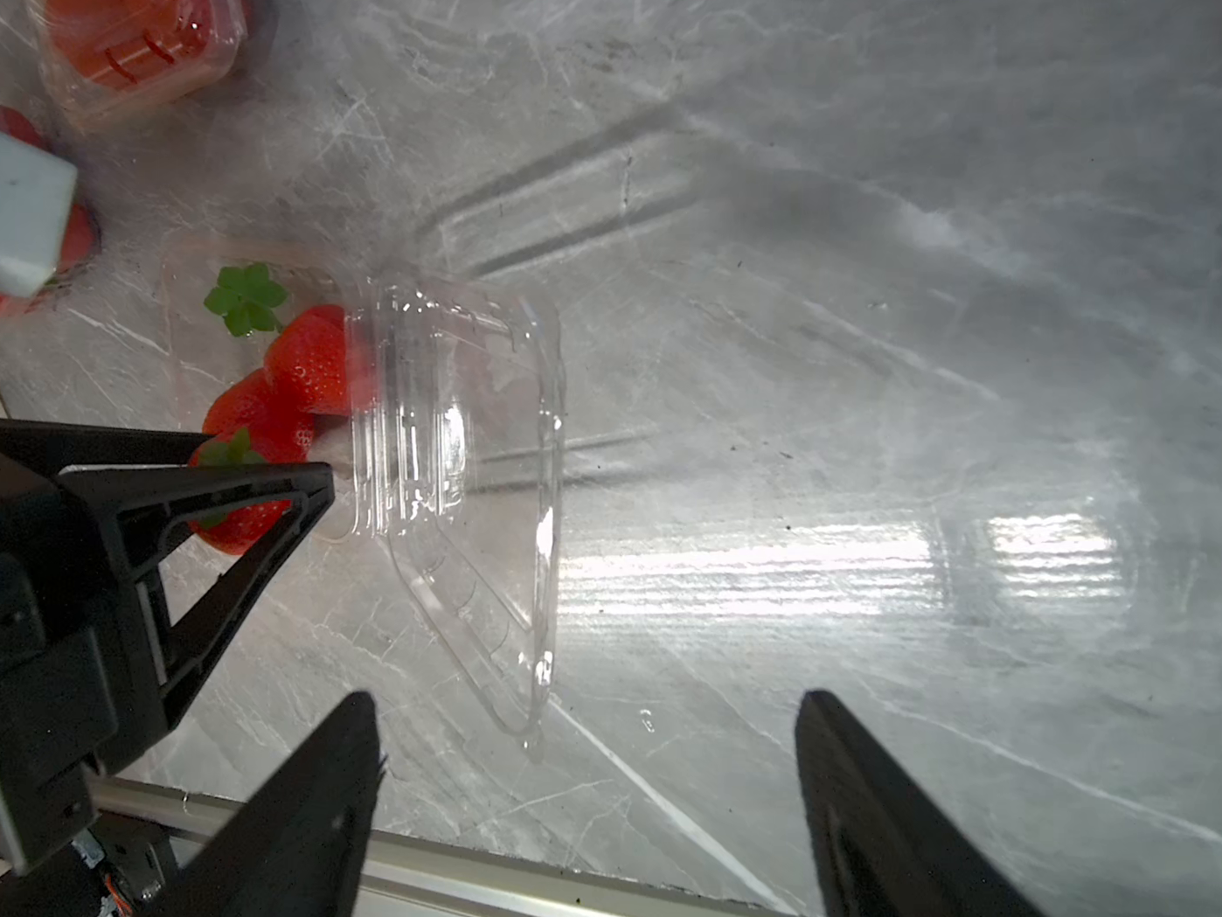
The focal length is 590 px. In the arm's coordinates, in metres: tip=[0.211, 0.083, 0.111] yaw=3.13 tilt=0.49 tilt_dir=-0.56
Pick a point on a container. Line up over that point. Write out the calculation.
Container: pixel (445, 450)
Spot straight below the gripper: (727, 496)
Offset right in the image ≈ -0.109 m
Offset up in the image ≈ -0.001 m
Image right, in the arm's axes = (cos(yaw), sin(yaw)) = (cos(3.13), sin(3.13)) = (-1.000, 0.012)
Image up, in the arm's axes = (-sin(yaw), cos(yaw)) = (-0.012, -1.000)
Move = offset right * image right + offset up * image up = -0.109 * (-1.000, 0.012) + (-0.001) * (-0.012, -1.000) = (0.109, 0.000) m
New position = tip + move = (0.211, 0.083) + (0.109, 0.000) = (0.320, 0.083) m
Length of the move = sqrt(0.109^2 + 0.000^2) = 0.109 m
Lined up before the move (within 0.02 m)? 0.109 >= 0.02, so no
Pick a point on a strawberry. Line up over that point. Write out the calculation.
Strawberry: pixel (305, 363)
Spot straight below the gripper: (727, 496)
Offset right in the image ≈ -0.151 m
Offset up in the image ≈ 0.031 m
Image right, in the arm's axes = (cos(yaw), sin(yaw)) = (cos(3.13), sin(3.13)) = (-1.000, 0.012)
Image up, in the arm's axes = (-sin(yaw), cos(yaw)) = (-0.012, -1.000)
Move = offset right * image right + offset up * image up = -0.151 * (-1.000, 0.012) + 0.031 * (-0.012, -1.000) = (0.151, -0.033) m
New position = tip + move = (0.211, 0.083) + (0.151, -0.033) = (0.362, 0.050) m
Length of the move = sqrt(0.151^2 + (-0.033)^2) = 0.155 m
Lined up before the move (within 0.02 m)? 0.155 >= 0.02, so no
